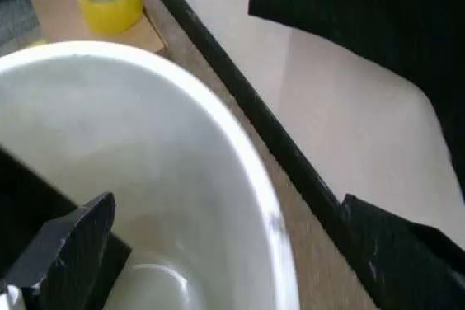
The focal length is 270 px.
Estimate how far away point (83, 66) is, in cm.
18.0
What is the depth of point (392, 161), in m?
0.276
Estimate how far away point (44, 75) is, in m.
0.182
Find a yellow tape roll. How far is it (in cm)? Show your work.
Pixel: (108, 14)
Edge pixels: (83, 15), (140, 15)
Apparent size = 140 − 83 = 57 px
Physical size ≈ 10.4 cm
Distance from the camera = focal length × physical size / apparent size = 270 × 10.4 / 57 = 49.3 cm
